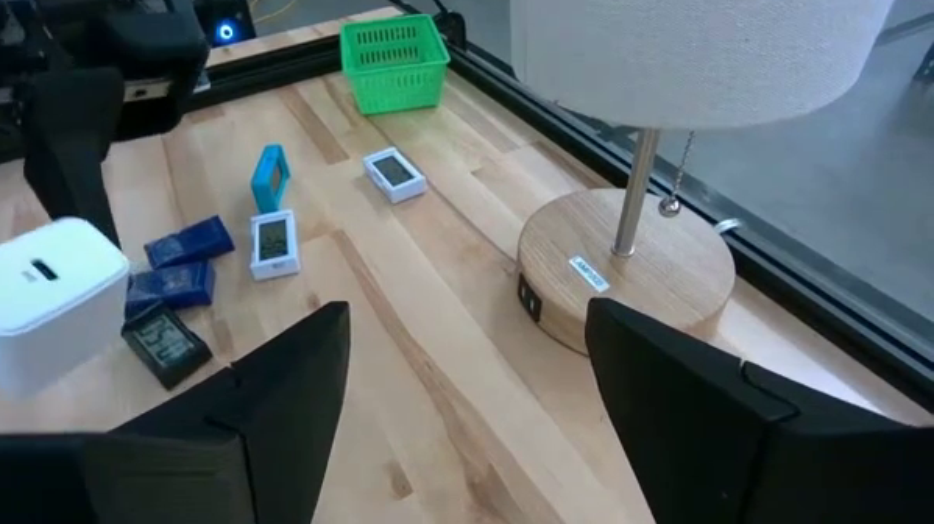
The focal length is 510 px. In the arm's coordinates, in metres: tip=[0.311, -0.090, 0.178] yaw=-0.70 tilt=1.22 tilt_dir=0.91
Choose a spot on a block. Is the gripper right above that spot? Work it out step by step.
Block: pixel (31, 301)
Going straight down, the gripper lands: below the picture
Error right in the picture ~ -0.124 m
Error up in the picture ~ 0.023 m
Picture right, in the arm's axes = (cos(yaw), sin(yaw)) = (cos(-0.70), sin(-0.70)) = (0.765, -0.644)
Picture up, in the arm's axes = (-sin(yaw), cos(yaw)) = (0.644, 0.765)
Move = error right * picture right + error up * picture up = -0.124 * (0.765, -0.644) + 0.023 * (0.644, 0.765) = (-0.080, 0.097) m
Target = tip + move = (0.311, -0.090) + (-0.080, 0.097) = (0.231, 0.007) m
Length of the move = sqrt((-0.080)**2 + 0.097**2) = 0.126 m
Lined up (within 0.02 m)? 0.126 >= 0.02, so no
